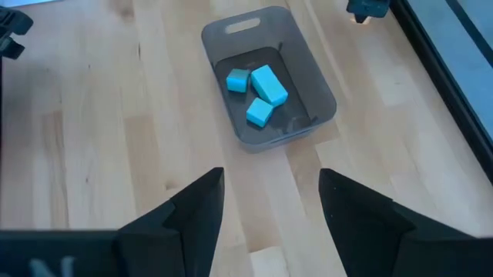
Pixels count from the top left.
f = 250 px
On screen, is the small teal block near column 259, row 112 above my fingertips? yes
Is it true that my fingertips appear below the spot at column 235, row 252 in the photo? no
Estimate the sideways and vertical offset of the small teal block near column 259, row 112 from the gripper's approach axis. 0.8 centimeters right / 4.2 centimeters down
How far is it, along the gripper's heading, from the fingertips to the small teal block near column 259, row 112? 27.0 centimeters
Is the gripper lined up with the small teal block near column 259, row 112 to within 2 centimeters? no
